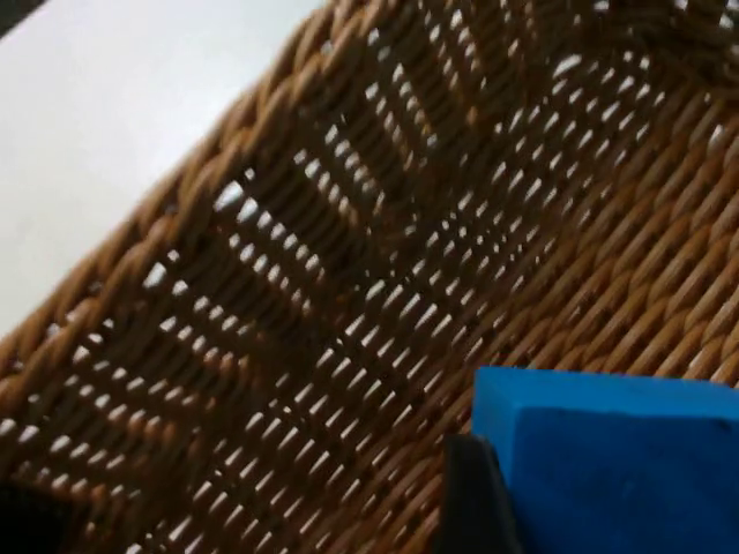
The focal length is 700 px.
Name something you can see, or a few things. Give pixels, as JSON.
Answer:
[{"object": "basket floor", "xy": [346, 287]}]

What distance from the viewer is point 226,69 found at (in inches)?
18.01

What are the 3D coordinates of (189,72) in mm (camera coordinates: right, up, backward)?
(-117, 147, -463)

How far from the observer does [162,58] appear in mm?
474

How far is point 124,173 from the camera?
0.43 meters

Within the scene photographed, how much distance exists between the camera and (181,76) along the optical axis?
46.2cm

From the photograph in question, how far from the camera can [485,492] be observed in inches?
3.78

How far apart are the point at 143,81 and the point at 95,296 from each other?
33.7 centimetres

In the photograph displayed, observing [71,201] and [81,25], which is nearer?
[71,201]

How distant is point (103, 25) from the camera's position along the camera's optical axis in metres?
0.50

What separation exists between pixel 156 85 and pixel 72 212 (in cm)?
10.3

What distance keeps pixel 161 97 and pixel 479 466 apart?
414 mm

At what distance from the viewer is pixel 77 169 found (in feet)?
1.45

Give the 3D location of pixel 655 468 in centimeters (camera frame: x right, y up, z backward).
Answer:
(4.0, -2.4, -9.9)

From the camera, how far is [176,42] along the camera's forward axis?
47.8 centimetres

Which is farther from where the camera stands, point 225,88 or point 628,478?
point 225,88

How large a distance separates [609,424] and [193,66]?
16.87 inches

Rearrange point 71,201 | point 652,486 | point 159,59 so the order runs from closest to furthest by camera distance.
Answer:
1. point 652,486
2. point 71,201
3. point 159,59
